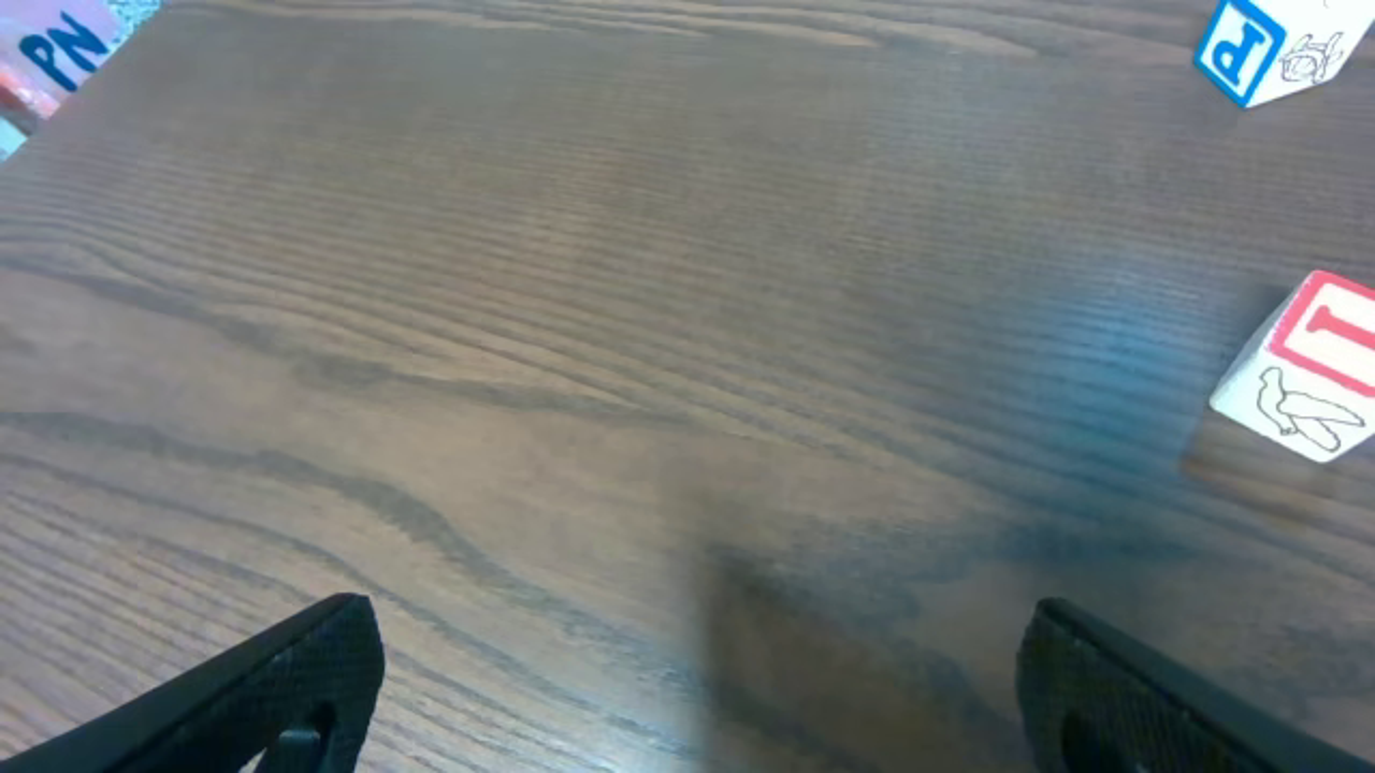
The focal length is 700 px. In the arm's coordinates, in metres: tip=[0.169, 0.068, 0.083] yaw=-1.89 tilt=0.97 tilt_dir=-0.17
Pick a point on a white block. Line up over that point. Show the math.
White block: at (1296, 389)
Spot straight below the gripper: (762, 696)
Gap right in the picture ≈ 0.134 m
Gap up in the picture ≈ 0.064 m
Picture right, in the arm's axes = (cos(yaw), sin(yaw)) = (cos(-1.89), sin(-1.89)) = (-0.314, -0.949)
Picture up, in the arm's axes = (-sin(yaw), cos(yaw)) = (0.949, -0.314)
Move = gap right × picture right + gap up × picture up = 0.134 × (-0.314, -0.949) + 0.064 × (0.949, -0.314) = (0.019, -0.147) m
New position = tip + move = (0.169, 0.068) + (0.019, -0.147) = (0.188, -0.079) m
Length of the move = √(0.019² + (-0.147)²) = 0.148 m
Lined up to begin with (within 0.02 m)? 0.148 ≥ 0.02, so no
